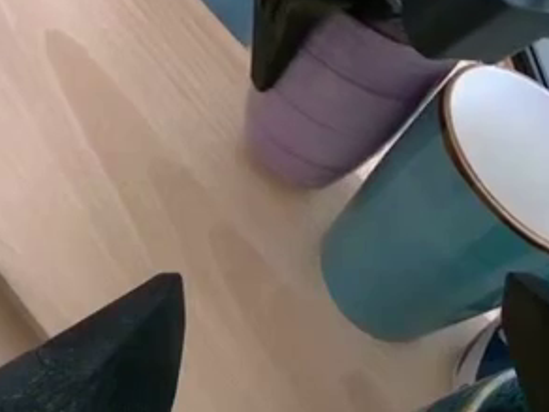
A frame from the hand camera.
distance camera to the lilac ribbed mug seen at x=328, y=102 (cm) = 27.4
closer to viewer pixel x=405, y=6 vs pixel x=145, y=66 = pixel x=405, y=6
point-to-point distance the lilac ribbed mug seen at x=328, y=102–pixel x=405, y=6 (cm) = 9.1
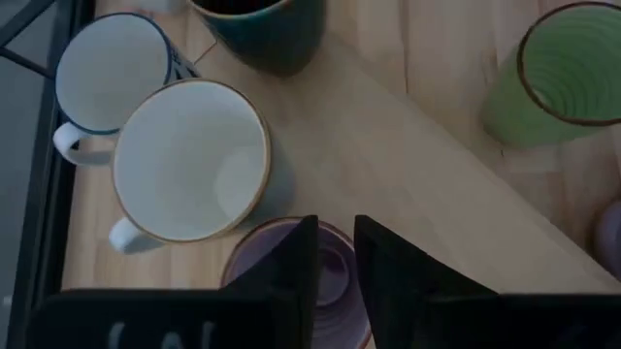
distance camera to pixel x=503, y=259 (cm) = 25.2
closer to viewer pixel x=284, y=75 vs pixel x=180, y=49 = pixel x=284, y=75
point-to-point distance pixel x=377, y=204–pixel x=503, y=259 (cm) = 10.9
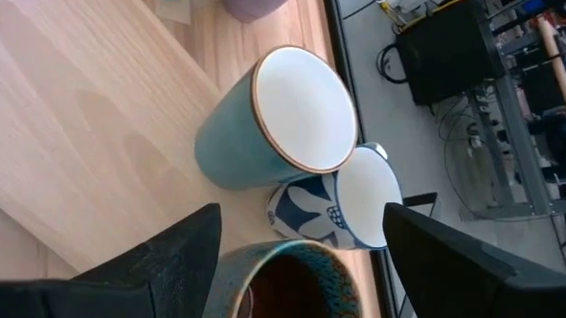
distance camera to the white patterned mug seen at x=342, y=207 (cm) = 23.4
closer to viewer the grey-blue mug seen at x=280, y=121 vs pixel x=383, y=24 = grey-blue mug seen at x=280, y=121
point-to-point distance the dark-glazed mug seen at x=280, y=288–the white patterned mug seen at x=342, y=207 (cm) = 8.5
